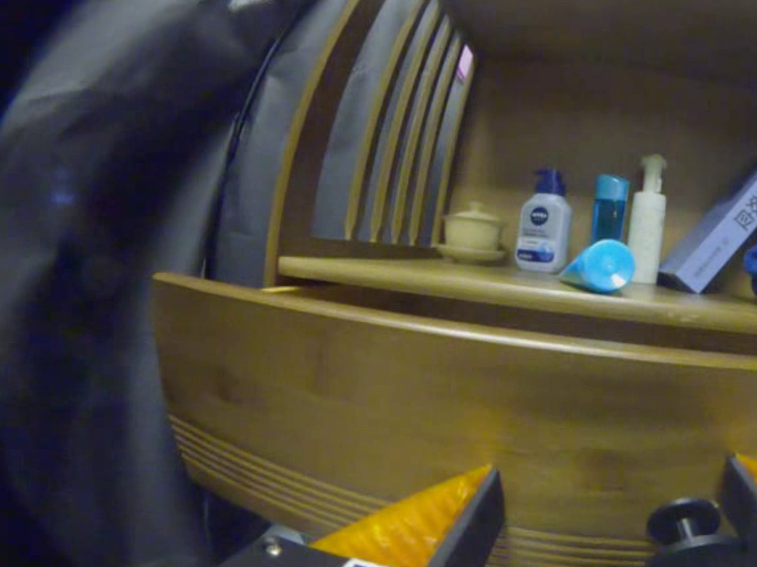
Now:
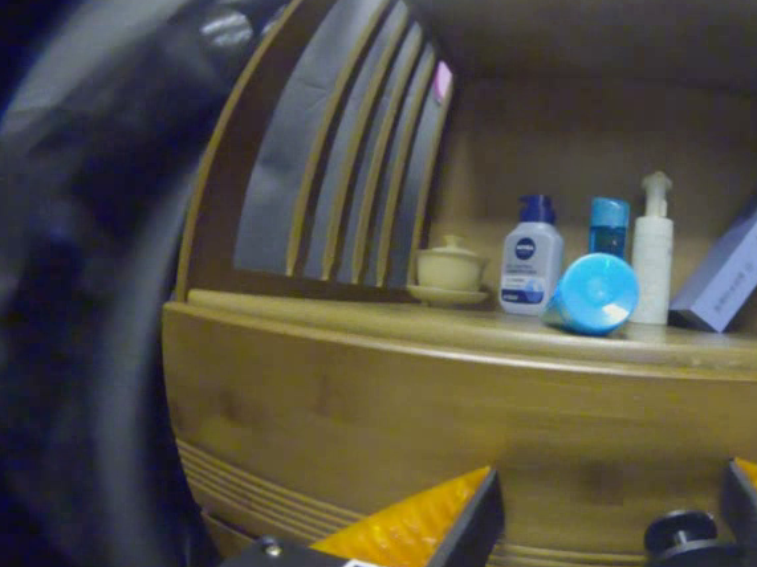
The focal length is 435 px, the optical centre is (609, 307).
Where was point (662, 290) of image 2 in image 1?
[653, 255]
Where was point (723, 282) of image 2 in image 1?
[703, 253]
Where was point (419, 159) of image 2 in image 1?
[446, 133]
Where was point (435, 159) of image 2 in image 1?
[458, 132]
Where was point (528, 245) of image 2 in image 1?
[542, 213]
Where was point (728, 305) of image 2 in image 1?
[706, 272]
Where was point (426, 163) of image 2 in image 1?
[451, 136]
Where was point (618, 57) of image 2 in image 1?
[627, 48]
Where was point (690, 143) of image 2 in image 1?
[685, 127]
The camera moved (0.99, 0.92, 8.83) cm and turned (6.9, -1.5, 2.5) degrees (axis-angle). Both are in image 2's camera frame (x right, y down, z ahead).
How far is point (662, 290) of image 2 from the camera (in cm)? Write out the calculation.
Match in image 1: (653, 255)
Lens distortion: too large to triangulate
Estimated depth ~ 45.5 cm
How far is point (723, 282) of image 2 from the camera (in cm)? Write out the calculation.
Match in image 1: (703, 253)
Lens distortion: too large to triangulate
Estimated depth ~ 35.0 cm
